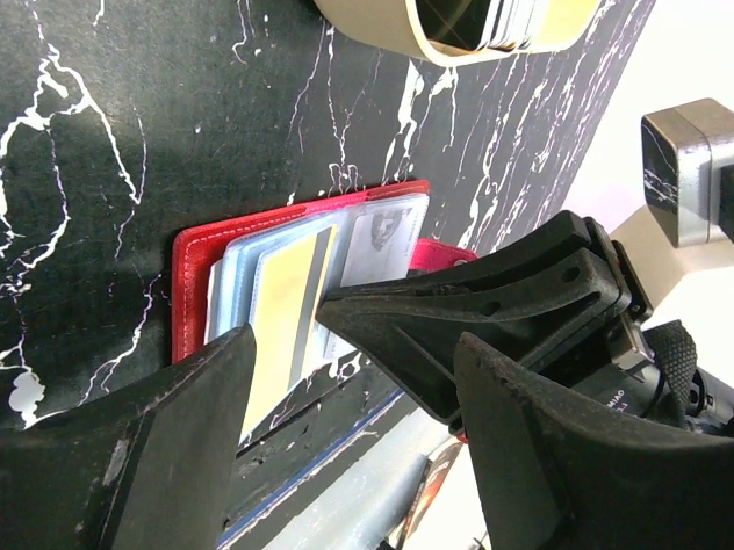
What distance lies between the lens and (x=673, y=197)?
0.519 feet

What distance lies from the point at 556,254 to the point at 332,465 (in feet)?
0.818

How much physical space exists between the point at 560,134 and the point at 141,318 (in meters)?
0.459

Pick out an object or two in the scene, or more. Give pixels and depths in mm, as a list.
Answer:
- tan tray (366, 20): 125 mm

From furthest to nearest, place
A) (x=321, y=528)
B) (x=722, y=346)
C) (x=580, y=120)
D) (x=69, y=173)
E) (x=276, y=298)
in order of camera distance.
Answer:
1. (x=722, y=346)
2. (x=580, y=120)
3. (x=321, y=528)
4. (x=276, y=298)
5. (x=69, y=173)

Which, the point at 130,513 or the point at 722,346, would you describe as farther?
the point at 722,346

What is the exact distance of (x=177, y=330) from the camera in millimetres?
153

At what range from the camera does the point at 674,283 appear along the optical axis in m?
0.164

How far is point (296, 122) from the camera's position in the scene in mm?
159

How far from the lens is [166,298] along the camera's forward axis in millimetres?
146

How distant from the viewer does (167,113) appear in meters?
0.119

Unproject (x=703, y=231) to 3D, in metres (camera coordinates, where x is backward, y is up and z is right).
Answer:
(-0.156, 0.015, 0.115)

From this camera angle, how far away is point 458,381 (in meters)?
0.138

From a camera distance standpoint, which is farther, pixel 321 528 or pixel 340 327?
pixel 321 528

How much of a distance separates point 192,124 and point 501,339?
13.7cm

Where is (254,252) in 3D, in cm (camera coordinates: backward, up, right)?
(-15.3, 0.8, -3.8)

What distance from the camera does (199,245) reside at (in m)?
0.143

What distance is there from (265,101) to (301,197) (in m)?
0.044
